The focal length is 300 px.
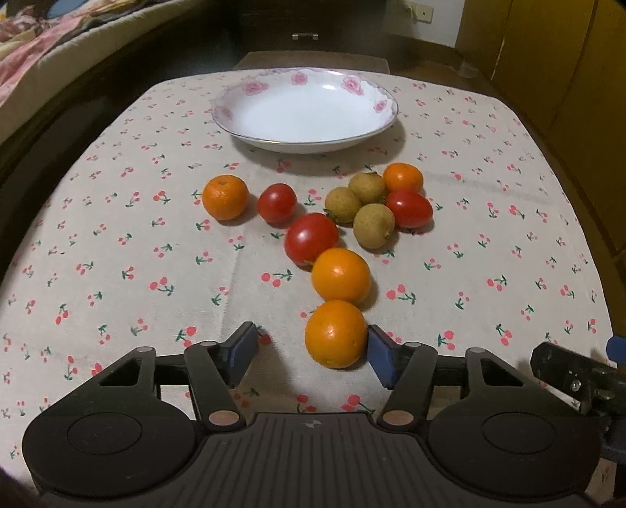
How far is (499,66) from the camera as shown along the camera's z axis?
0.791 meters

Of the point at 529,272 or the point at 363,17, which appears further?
the point at 363,17

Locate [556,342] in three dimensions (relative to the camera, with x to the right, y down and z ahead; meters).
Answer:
(0.185, 0.066, 0.160)

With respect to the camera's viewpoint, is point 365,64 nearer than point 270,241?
No

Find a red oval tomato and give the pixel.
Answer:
(408,208)

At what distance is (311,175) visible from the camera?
0.247 metres

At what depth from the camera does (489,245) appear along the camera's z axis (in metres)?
0.210

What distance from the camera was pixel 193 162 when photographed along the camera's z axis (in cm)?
25.7

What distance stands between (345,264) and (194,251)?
11.1 centimetres

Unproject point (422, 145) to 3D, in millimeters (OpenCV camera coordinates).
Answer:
(115, -115, 282)

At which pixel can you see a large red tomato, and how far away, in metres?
(311, 238), 0.180 metres

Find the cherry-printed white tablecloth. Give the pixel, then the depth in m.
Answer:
(115, 249), 0.199 m

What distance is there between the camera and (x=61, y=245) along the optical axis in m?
0.198

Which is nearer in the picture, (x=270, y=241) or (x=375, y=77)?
(x=270, y=241)

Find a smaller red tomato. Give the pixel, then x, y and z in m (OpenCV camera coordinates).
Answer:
[277,202], at (-0.025, -0.036, 0.201)

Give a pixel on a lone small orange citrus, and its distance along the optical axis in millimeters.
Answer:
(224, 197), 199 millimeters

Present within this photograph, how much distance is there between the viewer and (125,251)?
0.654ft

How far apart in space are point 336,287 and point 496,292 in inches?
4.94

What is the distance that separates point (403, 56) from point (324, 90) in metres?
1.279

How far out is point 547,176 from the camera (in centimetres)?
26.6

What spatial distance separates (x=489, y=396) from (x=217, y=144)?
29.7 centimetres

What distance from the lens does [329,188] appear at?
239mm
